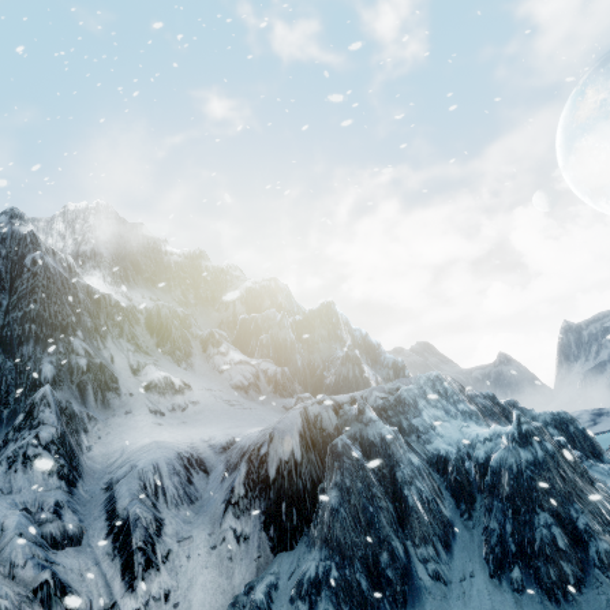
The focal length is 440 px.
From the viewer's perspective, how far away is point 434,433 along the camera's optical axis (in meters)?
11.1

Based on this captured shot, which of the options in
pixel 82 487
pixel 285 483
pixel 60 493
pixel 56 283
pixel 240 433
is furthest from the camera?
pixel 56 283

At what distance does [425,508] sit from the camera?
9131 mm

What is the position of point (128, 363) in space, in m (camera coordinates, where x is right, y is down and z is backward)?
(-8.37, 2.74, -22.30)

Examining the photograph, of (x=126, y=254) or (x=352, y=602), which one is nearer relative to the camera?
(x=352, y=602)

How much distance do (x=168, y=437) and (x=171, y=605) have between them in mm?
8089

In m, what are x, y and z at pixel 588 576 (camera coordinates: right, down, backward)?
(4.57, 4.33, -6.98)

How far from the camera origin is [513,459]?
875 cm

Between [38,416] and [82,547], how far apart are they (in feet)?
15.2

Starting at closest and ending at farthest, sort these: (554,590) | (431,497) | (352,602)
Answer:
(554,590)
(352,602)
(431,497)

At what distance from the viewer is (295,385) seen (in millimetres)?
25152

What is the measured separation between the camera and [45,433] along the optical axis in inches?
478

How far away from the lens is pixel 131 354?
2316 cm

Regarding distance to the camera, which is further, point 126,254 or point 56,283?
point 126,254

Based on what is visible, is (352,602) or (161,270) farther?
(161,270)

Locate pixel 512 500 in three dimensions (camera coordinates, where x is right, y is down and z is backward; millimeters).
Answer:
(3992, 3712, -8345)

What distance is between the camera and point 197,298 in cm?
3659

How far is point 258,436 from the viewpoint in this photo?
11.7 m

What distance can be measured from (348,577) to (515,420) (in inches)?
179

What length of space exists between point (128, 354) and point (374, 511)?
1744 centimetres

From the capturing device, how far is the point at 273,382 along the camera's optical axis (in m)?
24.4

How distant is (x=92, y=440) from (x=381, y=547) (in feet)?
37.8

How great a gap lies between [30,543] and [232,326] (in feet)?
79.6
